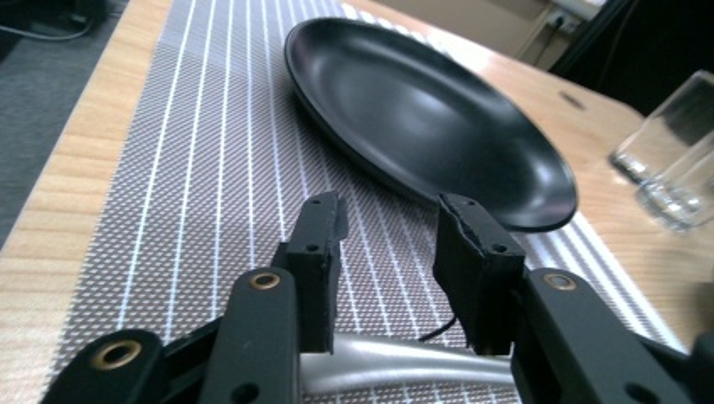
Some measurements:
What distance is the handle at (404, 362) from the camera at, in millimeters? around 130 millimeters
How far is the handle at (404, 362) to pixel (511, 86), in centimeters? around 42.1 centimeters
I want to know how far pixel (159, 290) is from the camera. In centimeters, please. around 11.6 centimeters
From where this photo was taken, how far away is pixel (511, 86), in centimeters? around 45.5 centimeters
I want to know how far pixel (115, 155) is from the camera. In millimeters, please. around 144 millimeters
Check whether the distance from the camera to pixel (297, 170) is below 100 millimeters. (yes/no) no
